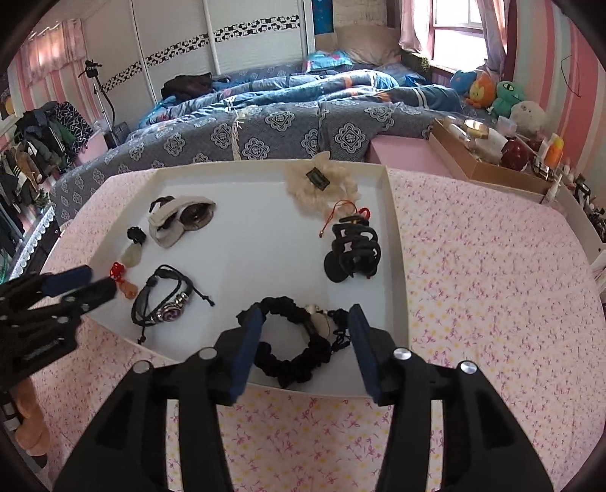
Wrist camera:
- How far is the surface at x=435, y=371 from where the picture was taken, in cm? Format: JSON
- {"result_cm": 6.7}
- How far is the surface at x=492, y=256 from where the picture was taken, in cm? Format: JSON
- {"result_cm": 19.8}
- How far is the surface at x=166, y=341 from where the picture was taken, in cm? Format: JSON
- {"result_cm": 16.8}
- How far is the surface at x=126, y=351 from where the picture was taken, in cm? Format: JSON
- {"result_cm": 16.0}
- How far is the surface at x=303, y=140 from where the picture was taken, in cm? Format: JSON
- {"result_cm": 60.4}
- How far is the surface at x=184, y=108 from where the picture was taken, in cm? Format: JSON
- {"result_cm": 124.2}
